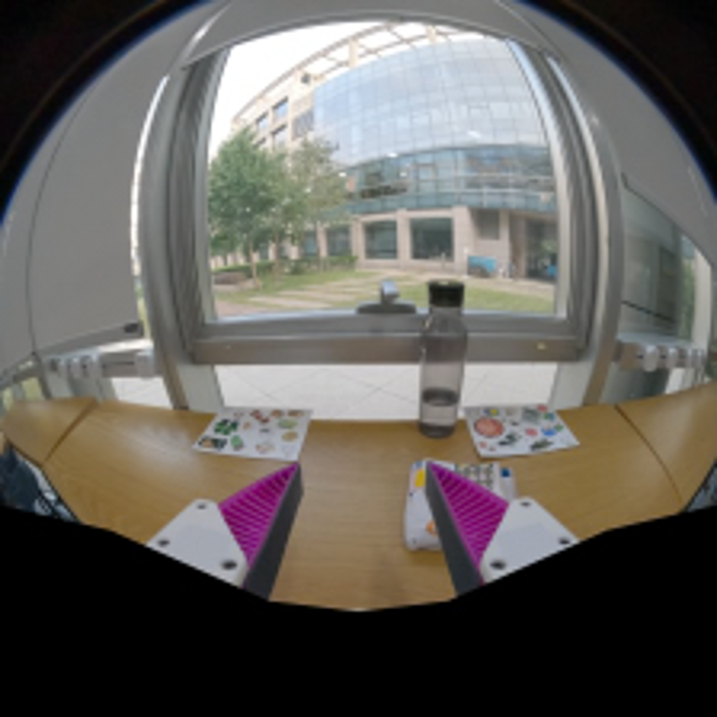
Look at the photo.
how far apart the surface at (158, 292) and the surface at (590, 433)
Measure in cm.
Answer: Around 91.2 cm.
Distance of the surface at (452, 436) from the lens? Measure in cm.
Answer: About 44.6 cm from the camera.
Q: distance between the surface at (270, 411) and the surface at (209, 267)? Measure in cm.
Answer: It's about 35.2 cm.
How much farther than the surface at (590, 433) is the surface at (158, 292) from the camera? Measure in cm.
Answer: 7.3 cm.
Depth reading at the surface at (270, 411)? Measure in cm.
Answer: It's roughly 54.3 cm from the lens.
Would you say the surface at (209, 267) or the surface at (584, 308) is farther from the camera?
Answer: The surface at (209, 267).
